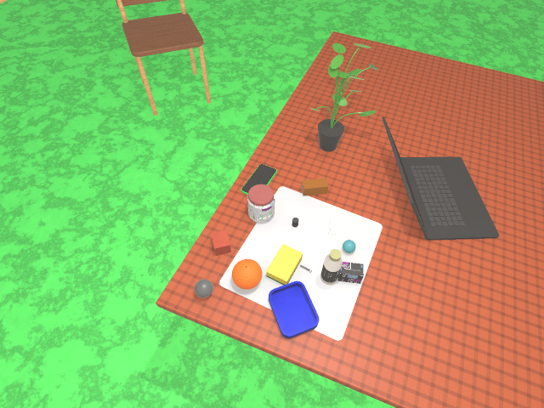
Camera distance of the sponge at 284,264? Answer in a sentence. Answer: The distance between the lens and the sponge at 284,264 is 1006 mm.
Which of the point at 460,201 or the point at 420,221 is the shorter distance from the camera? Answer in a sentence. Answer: Between the point at 460,201 and the point at 420,221, the one that comes first in depth is the point at 420,221.
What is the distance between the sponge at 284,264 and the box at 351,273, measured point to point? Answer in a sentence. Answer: distance from the sponge at 284,264 to the box at 351,273 is roughly 187 mm
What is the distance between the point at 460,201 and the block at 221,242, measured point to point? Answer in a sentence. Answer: The vector from the point at 460,201 to the block at 221,242 has a length of 800 mm.
